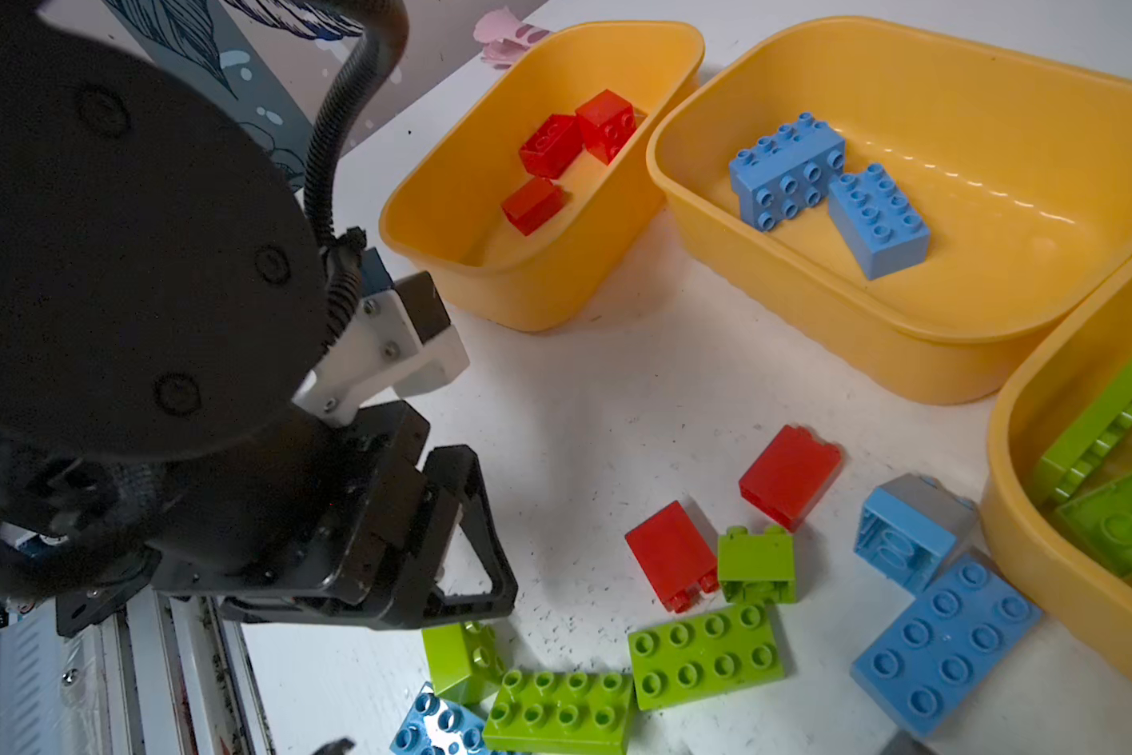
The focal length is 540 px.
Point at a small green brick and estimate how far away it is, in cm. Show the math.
Location: (552, 713)
Opposite edges: (492, 708), (633, 716)
Apparent size = √((633 - 492)² + (716 - 708)²) = 141 px
Real size ≈ 6.4 cm
Distance = focal length · real size / apparent size = 540 · 6.4 / 141 = 24.5 cm
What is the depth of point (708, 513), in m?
0.275
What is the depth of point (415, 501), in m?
0.185
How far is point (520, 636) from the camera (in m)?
0.272
